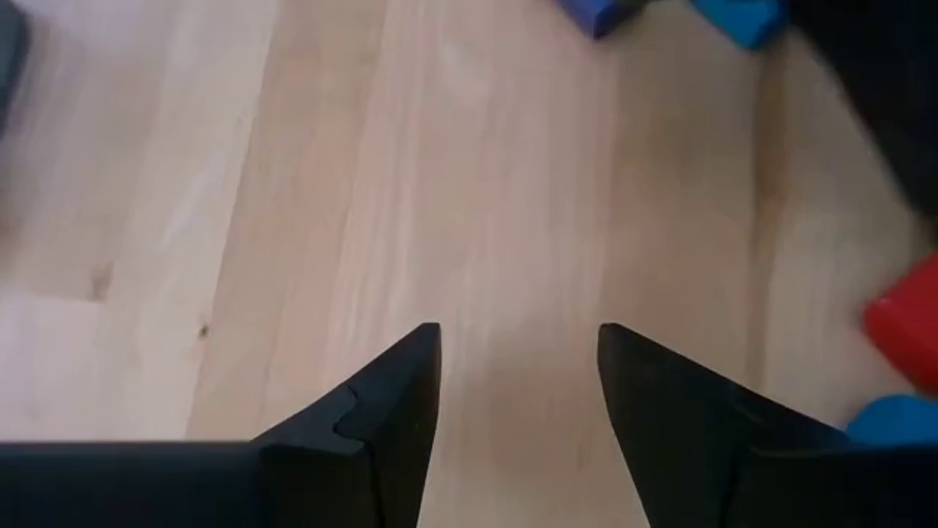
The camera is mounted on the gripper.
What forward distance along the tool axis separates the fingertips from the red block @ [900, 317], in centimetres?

About 2.0 cm

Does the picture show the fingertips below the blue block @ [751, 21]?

Yes

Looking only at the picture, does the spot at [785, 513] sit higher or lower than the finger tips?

Lower

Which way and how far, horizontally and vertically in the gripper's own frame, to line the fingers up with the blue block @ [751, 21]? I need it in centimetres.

8.3 cm right and 8.0 cm up

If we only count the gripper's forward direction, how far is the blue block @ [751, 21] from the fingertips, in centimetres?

About 8.1 cm

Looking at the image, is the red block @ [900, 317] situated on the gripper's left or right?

Right

